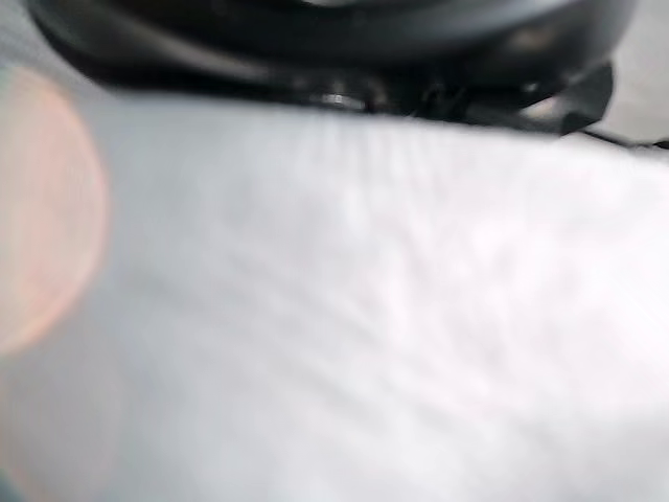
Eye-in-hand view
**Question:** depth from camera for the spot at column 91, row 257
a) 80 centimeters
b) 47 centimeters
c) 27 centimeters
d) 16 centimeters
**Answer:** d) 16 centimeters

**Question:** Depth comparison between the spot at column 33, row 213 and the spot at column 421, row 36: which is farther?
a) the spot at column 421, row 36
b) the spot at column 33, row 213
**Answer:** b) the spot at column 33, row 213

**Question:** Of the spot at column 23, row 442 and the spot at column 73, row 287, which sits deeper in the scene?
a) the spot at column 23, row 442
b) the spot at column 73, row 287
**Answer:** b) the spot at column 73, row 287

**Question:** Judging from the image, how far is the spot at column 91, row 257 from the spot at column 33, row 213?
a) 4 centimeters
b) 12 centimeters
c) 8 centimeters
d) 5 centimeters
**Answer:** a) 4 centimeters

**Question:** How far is the spot at column 23, row 442 located from the spot at column 421, row 36?
a) 23 centimeters
b) 11 centimeters
**Answer:** a) 23 centimeters

**Question:** For this image, determine the depth of the spot at column 104, row 40.
a) 14 centimeters
b) 21 centimeters
**Answer:** a) 14 centimeters

**Question:** Check whether the distance from the camera to the spot at column 43, row 241 is below 11 centimeters.
a) Yes
b) No
**Answer:** b) No

**Question:** how far the spot at column 104, row 40 from the spot at column 73, row 287
a) 11 centimeters
b) 4 centimeters
c) 7 centimeters
**Answer:** a) 11 centimeters

